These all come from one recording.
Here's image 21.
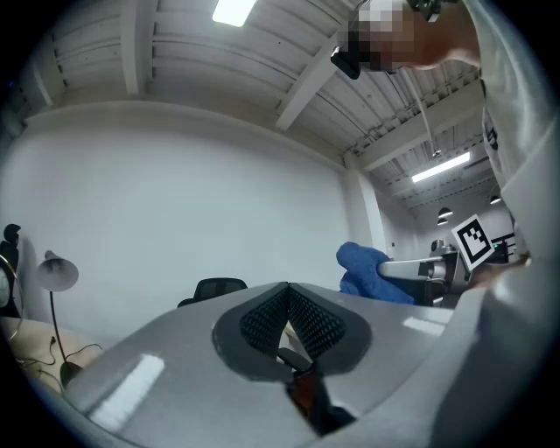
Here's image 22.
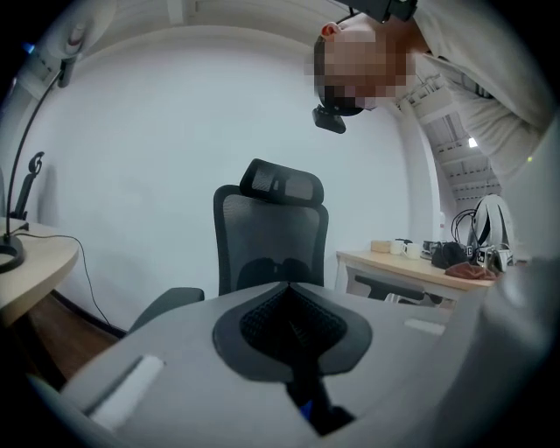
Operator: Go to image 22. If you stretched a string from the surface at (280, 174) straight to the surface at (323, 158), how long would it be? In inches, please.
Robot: 15.0 in
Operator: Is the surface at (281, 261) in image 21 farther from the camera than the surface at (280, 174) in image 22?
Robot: Yes
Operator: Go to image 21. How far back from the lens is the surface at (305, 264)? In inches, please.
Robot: 45.3 in
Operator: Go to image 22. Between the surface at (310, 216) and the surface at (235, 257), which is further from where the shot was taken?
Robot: The surface at (310, 216)
